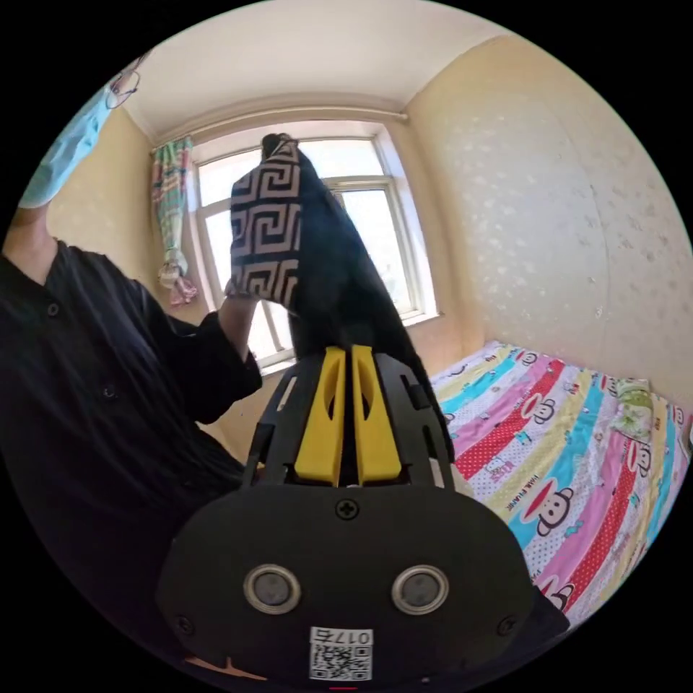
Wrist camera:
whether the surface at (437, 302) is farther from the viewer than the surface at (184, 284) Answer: yes
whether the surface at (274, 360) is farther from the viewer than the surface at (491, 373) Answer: yes
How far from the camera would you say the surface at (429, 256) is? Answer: roughly 196 centimeters
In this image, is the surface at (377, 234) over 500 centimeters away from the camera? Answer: no
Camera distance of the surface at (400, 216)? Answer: roughly 199 centimeters
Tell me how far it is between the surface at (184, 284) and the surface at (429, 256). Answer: roughly 238 centimeters
